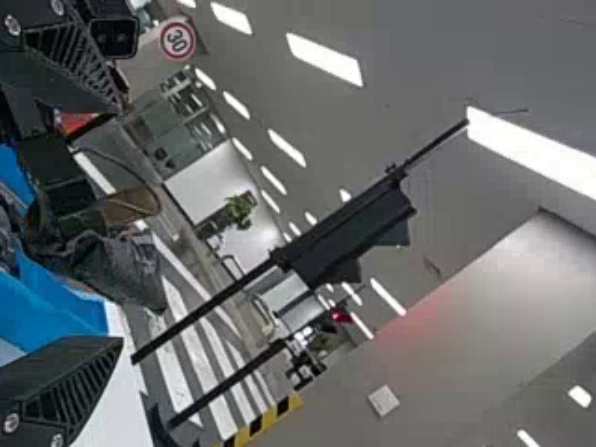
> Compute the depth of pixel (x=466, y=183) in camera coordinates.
Maybe 10.6 ft.
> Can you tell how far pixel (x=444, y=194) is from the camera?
It's 11.9 ft away.
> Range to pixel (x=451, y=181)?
The depth is 11.2 ft.
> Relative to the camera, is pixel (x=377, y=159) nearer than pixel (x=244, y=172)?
Yes
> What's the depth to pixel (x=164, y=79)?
I'd say 20.4 ft.
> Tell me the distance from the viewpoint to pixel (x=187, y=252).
Depth: 23.1 ft.
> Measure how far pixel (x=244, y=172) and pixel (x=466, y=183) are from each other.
14.8 ft
